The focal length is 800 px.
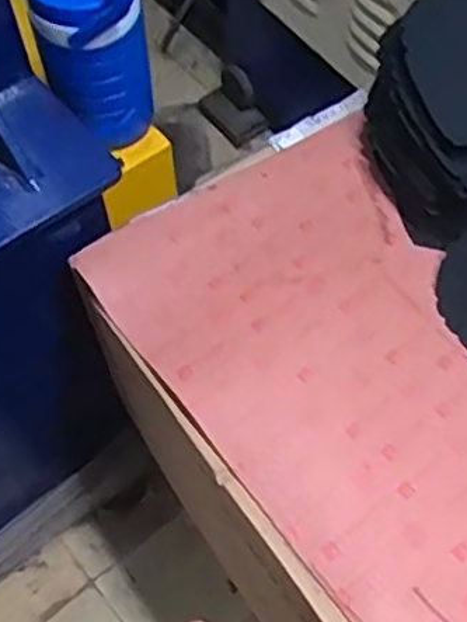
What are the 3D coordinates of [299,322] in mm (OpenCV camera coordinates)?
(64, 11, 774)

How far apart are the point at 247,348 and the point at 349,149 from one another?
0.278 metres

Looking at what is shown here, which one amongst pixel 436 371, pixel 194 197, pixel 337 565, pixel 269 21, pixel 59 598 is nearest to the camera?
pixel 337 565

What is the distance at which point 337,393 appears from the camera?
732mm

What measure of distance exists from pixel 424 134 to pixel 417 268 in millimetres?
134

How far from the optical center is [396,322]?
0.775 metres

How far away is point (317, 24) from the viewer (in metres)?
1.334

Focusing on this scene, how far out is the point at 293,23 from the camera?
1.396m

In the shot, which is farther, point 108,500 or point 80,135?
point 108,500

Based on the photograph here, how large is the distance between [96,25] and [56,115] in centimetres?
11.8

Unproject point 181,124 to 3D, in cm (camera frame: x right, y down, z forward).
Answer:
(-10.8, -39.1, 171.8)

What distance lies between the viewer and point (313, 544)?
2.196ft

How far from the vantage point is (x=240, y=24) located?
1.603 m

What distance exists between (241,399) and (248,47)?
3.432ft

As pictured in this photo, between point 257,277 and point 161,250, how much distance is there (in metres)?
0.099

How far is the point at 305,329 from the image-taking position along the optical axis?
0.771 metres

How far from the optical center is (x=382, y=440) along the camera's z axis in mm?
712

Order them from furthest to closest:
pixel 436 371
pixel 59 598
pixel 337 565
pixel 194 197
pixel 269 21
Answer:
pixel 269 21
pixel 59 598
pixel 194 197
pixel 436 371
pixel 337 565

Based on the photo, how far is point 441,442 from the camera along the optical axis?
2.343ft

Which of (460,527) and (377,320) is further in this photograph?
(377,320)

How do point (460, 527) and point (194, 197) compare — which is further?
point (194, 197)

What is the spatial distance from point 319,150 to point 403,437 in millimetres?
344

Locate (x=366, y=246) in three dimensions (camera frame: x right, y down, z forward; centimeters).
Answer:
(13.8, -6.6, 82.5)
